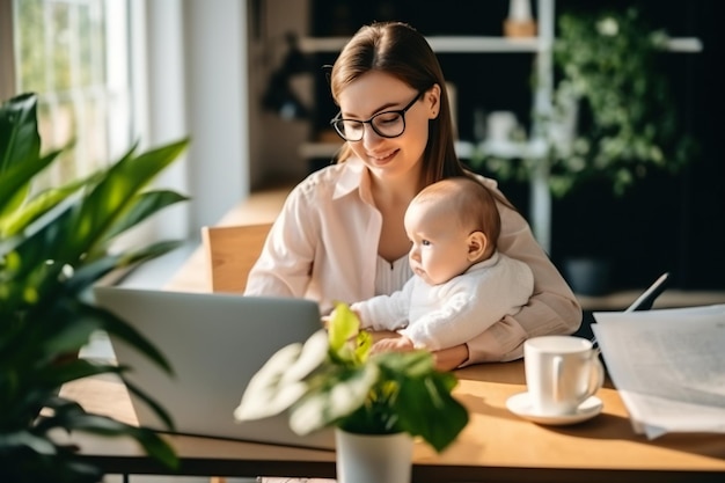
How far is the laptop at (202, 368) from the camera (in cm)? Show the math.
Edges: (94, 298), (319, 314)
Physical size ≈ 26.6 cm
Size in the image = sqrt((319 - 94)^2 + (314 - 298)^2) = 226 px
Focal length ≈ 1090 px
Distance = focal length * physical size / size in the image = 1090 * 26.6 / 226 = 128.3 cm
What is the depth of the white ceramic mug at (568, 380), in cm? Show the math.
Edges: (525, 375), (603, 375)
Physical size ≈ 9.8 cm
Size in the image = 603 - 525 = 78 px
Distance = focal length * physical size / size in the image = 1090 * 9.8 / 78 = 136.9 cm
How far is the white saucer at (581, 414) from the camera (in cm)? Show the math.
Edges: (505, 403), (602, 409)
Physical size ≈ 12.5 cm
Size in the image = sqrt((602 - 505)^2 + (409 - 403)^2) = 97 px
Distance = focal length * physical size / size in the image = 1090 * 12.5 / 97 = 140.5 cm
